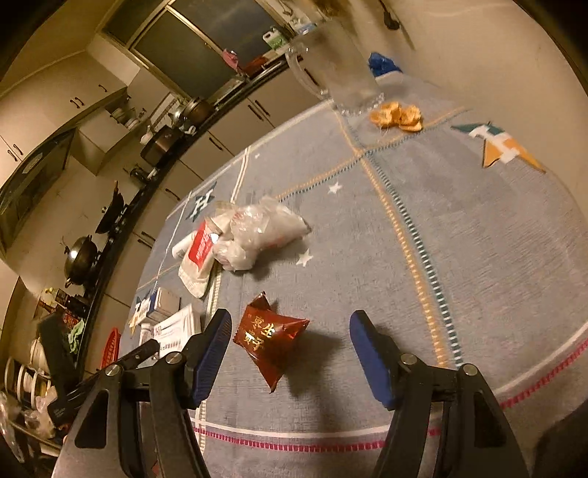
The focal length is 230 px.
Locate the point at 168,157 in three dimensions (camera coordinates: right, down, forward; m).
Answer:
(-0.933, -0.744, 1.436)

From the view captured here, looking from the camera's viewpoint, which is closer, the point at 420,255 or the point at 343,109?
the point at 420,255

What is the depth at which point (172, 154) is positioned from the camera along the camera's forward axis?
1437 millimetres

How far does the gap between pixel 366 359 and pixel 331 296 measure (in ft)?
0.239

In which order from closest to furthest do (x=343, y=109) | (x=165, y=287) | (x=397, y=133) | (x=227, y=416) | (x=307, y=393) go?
(x=307, y=393), (x=227, y=416), (x=397, y=133), (x=343, y=109), (x=165, y=287)

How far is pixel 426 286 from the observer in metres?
0.119

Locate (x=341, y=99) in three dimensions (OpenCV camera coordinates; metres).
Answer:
(0.081, -0.243, 0.286)

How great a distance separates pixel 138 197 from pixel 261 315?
76.45 inches

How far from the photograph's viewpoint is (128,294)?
2.960 feet

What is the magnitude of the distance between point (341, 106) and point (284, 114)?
1.146 m

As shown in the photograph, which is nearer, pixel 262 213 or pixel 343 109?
pixel 262 213

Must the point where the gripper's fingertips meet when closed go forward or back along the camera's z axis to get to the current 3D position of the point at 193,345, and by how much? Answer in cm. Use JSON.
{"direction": "back", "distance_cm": 4.5}

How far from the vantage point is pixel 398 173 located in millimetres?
177

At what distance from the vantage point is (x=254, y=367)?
0.532ft

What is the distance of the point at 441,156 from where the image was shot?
15.5 centimetres

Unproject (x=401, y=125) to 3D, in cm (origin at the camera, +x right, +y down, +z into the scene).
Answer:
(12.5, -14.3, 20.0)

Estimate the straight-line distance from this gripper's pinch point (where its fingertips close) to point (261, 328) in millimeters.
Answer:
23

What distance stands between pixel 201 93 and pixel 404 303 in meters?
2.229

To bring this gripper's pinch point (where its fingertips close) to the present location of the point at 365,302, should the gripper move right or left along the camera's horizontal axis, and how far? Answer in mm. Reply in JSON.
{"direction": "right", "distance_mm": 49}

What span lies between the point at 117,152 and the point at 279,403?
7.392ft

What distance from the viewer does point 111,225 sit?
114.0 centimetres

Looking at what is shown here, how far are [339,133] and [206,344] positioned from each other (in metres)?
0.296

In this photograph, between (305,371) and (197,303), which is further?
(197,303)

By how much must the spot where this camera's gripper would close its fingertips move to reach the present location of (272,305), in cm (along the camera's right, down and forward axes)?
(-1.5, 0.6, 5.7)

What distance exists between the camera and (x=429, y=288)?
0.385 ft

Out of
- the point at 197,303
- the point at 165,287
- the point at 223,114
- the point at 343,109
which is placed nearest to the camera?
the point at 197,303

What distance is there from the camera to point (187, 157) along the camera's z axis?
1465 mm
